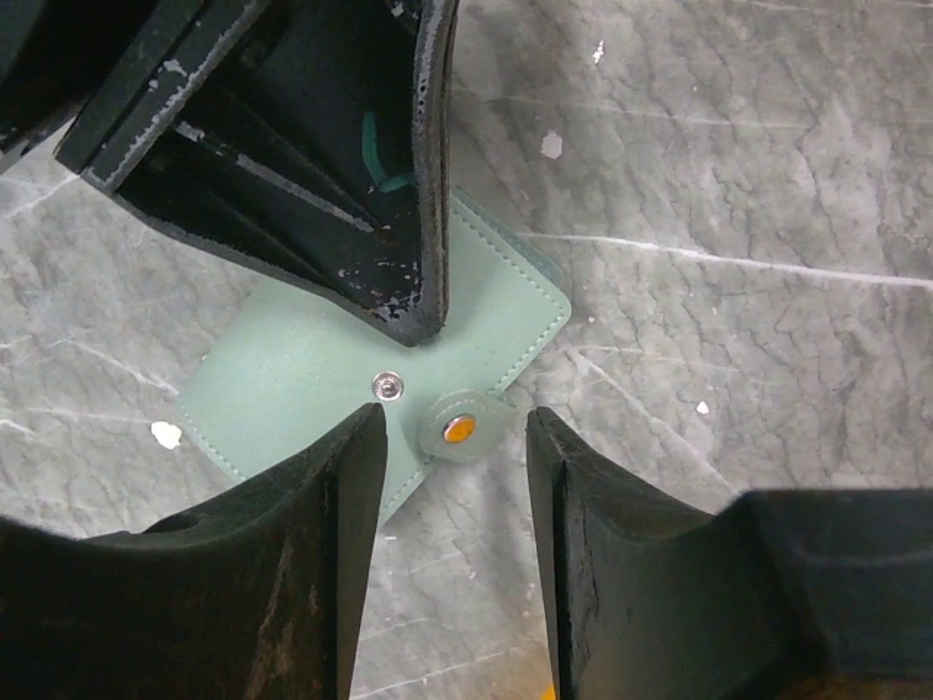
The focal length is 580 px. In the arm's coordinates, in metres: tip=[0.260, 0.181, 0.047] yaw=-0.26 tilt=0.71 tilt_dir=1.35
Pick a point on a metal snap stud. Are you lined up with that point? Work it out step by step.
Metal snap stud: at (387, 385)
Going straight down, the gripper lands at: (467, 400)
Error right in the image ≈ -0.024 m
Error up in the image ≈ 0.003 m
Image right, in the arm's axes = (cos(yaw), sin(yaw)) = (cos(-0.26), sin(-0.26)) = (0.966, -0.257)
Image up, in the arm's axes = (-sin(yaw), cos(yaw)) = (0.257, 0.966)
Move = error right × image right + error up × image up = -0.024 × (0.966, -0.257) + 0.003 × (0.257, 0.966) = (-0.022, 0.009) m
Target = tip + move = (0.260, 0.181) + (-0.022, 0.009) = (0.238, 0.190) m
Length of the move = √((-0.022)² + 0.009²) = 0.024 m
Lined up (within 0.02 m)? 0.024 ≥ 0.02, so no
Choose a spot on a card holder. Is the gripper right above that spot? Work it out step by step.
Card holder: at (292, 378)
Going straight down, the gripper lands at: (467, 400)
Error right in the image ≈ -0.051 m
Error up in the image ≈ 0.004 m
Image right, in the arm's axes = (cos(yaw), sin(yaw)) = (cos(-0.26), sin(-0.26)) = (0.966, -0.257)
Image up, in the arm's axes = (-sin(yaw), cos(yaw)) = (0.257, 0.966)
Move = error right × image right + error up × image up = -0.051 × (0.966, -0.257) + 0.004 × (0.257, 0.966) = (-0.048, 0.017) m
Target = tip + move = (0.260, 0.181) + (-0.048, 0.017) = (0.212, 0.198) m
Length of the move = √((-0.048)² + 0.017²) = 0.051 m
Lined up (within 0.02 m)? 0.051 ≥ 0.02, so no
